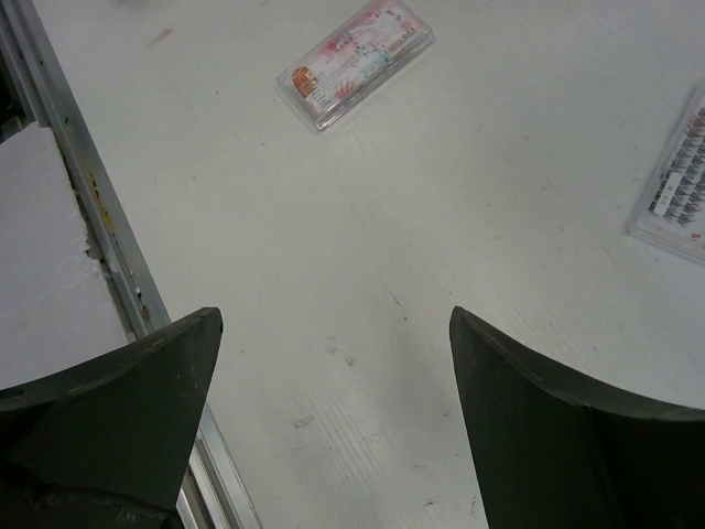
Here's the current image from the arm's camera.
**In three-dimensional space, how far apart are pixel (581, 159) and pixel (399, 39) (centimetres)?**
16.5 cm

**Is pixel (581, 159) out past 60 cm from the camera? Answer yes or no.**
no

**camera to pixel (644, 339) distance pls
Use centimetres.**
26.1 cm

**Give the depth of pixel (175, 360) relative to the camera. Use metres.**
0.113 m

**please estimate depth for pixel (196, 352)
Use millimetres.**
128 mm

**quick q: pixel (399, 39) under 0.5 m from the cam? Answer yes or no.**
yes

